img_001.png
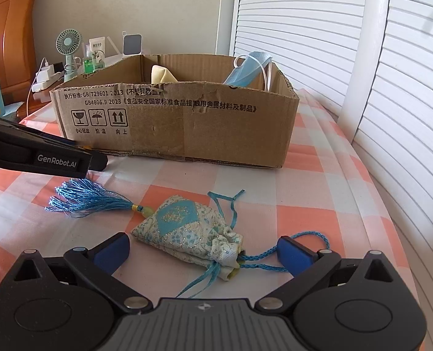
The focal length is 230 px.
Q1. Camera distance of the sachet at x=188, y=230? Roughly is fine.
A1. ~138 mm.

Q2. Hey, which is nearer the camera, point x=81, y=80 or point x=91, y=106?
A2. Point x=91, y=106.

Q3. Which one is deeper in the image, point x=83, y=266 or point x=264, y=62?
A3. Point x=264, y=62.

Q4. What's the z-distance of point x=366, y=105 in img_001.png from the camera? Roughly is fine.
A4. ~307 mm.

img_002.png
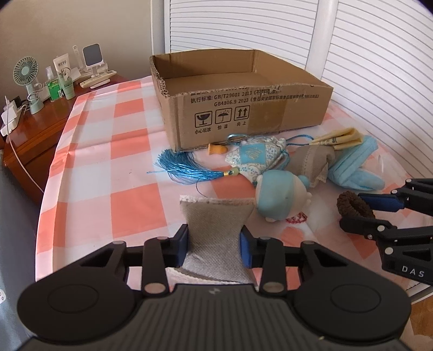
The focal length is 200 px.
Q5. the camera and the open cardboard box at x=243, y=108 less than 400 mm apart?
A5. Yes.

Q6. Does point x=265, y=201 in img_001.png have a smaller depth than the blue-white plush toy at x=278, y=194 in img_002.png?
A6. No.

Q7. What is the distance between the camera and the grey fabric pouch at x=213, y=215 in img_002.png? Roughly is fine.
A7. ~142 mm.

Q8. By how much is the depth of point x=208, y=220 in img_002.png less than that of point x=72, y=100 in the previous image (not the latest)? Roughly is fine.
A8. 52 mm.

